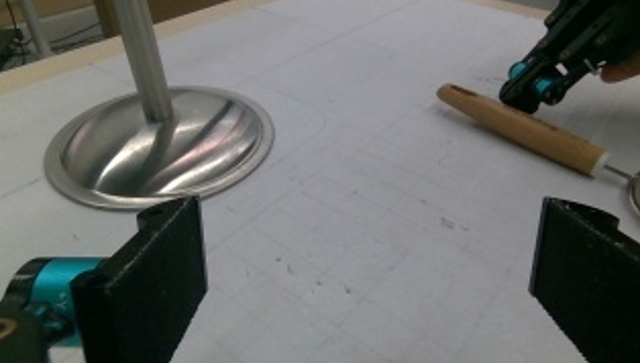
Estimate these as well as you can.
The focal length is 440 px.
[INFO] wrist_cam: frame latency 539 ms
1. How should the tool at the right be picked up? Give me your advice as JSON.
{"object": "wooden-handled tool", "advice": "Grip it around the middle of the wooden handle and lift gently, keeping clear of the thin metal part at its end."}
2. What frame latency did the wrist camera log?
The logged frame latency was 539 ms.
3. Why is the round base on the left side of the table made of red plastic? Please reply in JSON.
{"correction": "The round base isn't red plastic; it looks like shiny silver metal."}
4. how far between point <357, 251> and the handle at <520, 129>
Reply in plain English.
Estimated: 15.6 cm.
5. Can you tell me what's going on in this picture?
A robot gripper looks over a pale, marked tabletop holding a shiny metal stand and a wooden-handled tool, with another black and teal robot gripper near the tool.
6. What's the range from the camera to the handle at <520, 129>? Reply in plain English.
Roughly 30.3 cm from the viewpoint.
